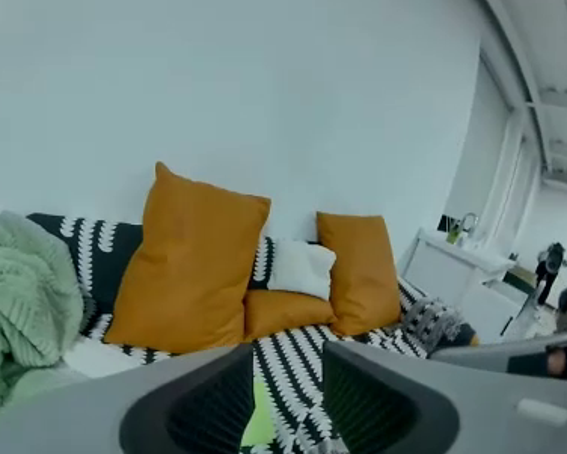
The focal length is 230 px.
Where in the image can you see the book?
(261,427)

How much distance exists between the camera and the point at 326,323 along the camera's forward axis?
0.85 meters

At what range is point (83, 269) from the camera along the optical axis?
569 millimetres

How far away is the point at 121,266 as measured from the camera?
61.9cm

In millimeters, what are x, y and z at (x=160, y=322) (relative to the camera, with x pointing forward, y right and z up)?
(519, -315, -242)

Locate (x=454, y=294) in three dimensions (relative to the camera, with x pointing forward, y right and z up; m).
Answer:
(1.139, 1.023, -0.404)

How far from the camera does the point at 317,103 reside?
831 mm

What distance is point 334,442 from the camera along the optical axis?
1.364 ft

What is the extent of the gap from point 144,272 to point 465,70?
211.0cm

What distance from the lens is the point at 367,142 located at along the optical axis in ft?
3.24

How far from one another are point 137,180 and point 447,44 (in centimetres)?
181.8

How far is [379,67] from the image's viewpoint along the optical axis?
2.913ft

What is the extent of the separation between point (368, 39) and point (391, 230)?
98.9 centimetres

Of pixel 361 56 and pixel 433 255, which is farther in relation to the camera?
pixel 433 255

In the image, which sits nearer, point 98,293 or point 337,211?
point 98,293

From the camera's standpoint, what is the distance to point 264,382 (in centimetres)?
56.0

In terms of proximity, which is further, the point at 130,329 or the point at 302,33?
the point at 302,33

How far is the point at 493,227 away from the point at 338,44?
3.00 metres
